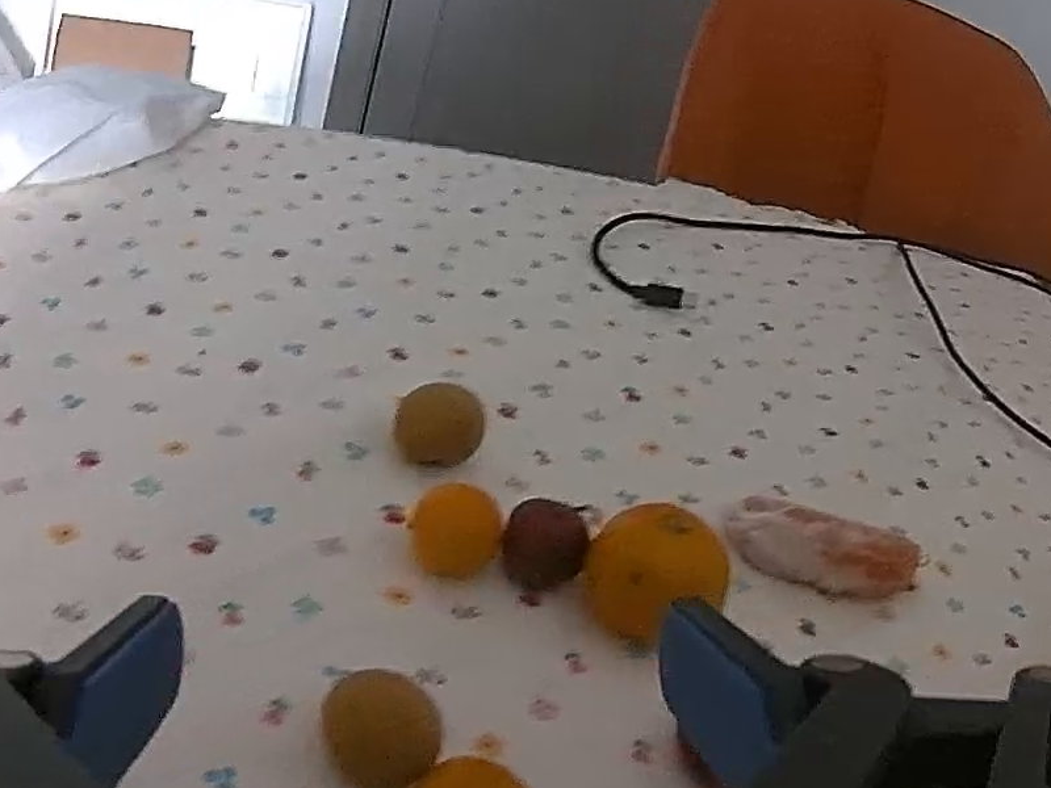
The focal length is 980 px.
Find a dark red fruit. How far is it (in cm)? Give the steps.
Position in the image: (547, 543)
Opposite edges: (531, 599), (554, 501)
Size in pixels = √((554 - 531)² + (599 - 501)²) = 101 px
Actual size ≈ 2.8 cm
Distance = focal length · actual size / size in pixels = 980 · 2.8 / 101 = 27.2 cm
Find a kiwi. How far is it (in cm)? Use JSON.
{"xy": [382, 729], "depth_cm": 19.7}
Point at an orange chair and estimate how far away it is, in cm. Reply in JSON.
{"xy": [872, 122], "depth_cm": 82.5}
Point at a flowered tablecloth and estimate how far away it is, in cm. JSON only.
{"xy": [124, 346], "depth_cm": 32.4}
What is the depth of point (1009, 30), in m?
1.239
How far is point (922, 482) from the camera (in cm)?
36.9
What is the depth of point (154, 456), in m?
0.280
